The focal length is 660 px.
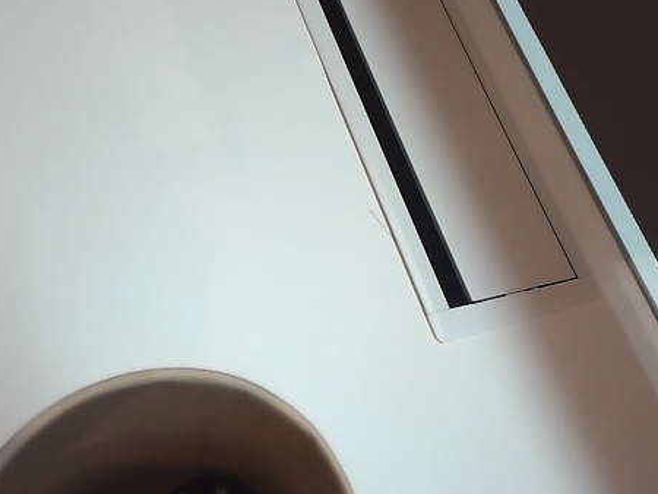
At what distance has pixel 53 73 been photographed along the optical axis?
26.2cm

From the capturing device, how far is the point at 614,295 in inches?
13.93

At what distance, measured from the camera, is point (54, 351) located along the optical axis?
21.4 centimetres

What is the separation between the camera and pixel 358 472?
0.240 meters

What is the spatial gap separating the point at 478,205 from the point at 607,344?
96 mm

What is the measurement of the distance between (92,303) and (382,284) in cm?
11.8

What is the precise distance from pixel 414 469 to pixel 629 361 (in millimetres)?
150

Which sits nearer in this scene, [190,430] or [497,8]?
[190,430]

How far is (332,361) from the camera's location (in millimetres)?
257

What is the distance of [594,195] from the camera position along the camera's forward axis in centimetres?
38.9

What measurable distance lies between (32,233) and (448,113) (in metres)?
0.223

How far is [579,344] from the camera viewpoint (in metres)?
0.324

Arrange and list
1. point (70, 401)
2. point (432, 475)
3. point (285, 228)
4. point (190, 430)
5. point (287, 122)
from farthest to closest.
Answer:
point (287, 122) > point (285, 228) > point (432, 475) > point (190, 430) > point (70, 401)

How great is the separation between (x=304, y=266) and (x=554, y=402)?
0.433ft

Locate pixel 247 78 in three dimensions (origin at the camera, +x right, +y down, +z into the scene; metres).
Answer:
(-0.037, -0.077, 0.308)

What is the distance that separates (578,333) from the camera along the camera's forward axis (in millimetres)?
327

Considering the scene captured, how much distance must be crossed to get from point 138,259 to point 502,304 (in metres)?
0.169

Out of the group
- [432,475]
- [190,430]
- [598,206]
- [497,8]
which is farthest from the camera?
[497,8]

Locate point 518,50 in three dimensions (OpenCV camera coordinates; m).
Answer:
(0.120, -0.125, 0.424)

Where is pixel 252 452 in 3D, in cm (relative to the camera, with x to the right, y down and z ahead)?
(-1.7, 4.6, 14.8)

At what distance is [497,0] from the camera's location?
42.7 centimetres

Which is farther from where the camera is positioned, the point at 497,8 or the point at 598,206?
the point at 497,8

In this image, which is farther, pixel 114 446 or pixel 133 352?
pixel 133 352
